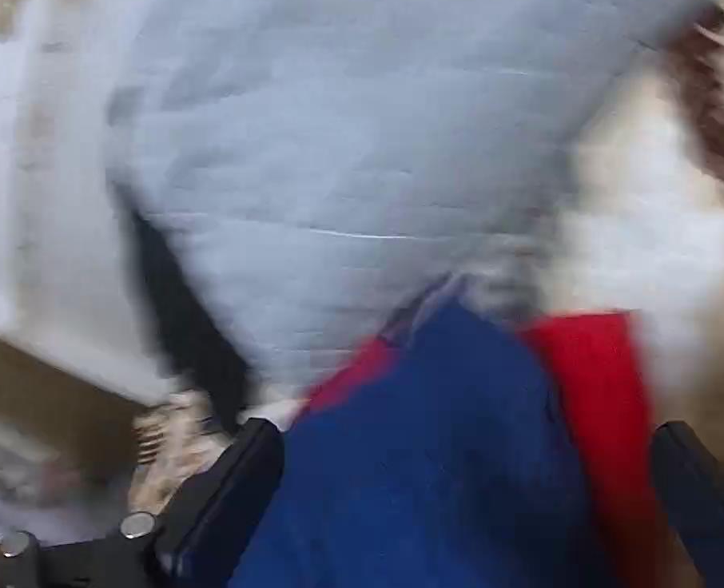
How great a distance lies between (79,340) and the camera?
1.323 metres

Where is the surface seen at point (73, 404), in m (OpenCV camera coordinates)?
(-0.881, 0.325, 1.270)

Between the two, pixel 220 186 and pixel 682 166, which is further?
pixel 220 186

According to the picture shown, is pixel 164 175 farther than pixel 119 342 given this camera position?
No

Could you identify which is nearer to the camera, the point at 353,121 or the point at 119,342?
the point at 353,121

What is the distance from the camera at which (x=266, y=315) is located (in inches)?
13.05

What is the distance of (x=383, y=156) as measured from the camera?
0.801ft

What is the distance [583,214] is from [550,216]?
2.0 cm

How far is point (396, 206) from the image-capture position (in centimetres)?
25.1

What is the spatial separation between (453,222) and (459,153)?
1.48 inches

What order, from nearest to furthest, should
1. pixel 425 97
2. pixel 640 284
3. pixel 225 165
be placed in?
pixel 640 284 → pixel 425 97 → pixel 225 165

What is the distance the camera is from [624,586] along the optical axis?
0.440ft

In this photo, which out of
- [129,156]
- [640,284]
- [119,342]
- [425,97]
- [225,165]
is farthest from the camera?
[119,342]

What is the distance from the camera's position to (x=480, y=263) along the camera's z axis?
262 mm

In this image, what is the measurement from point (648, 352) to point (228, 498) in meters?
0.156

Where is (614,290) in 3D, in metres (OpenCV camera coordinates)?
(0.106, -0.001, 0.188)

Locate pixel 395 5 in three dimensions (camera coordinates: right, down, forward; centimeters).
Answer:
(1.1, -14.5, 21.8)

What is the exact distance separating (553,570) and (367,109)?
0.741 ft

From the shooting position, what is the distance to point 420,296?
0.930 feet

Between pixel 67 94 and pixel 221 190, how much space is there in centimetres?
63.2

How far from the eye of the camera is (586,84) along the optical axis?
19.0cm

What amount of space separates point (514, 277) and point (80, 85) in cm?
80.3

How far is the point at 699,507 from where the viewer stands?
7.1 centimetres
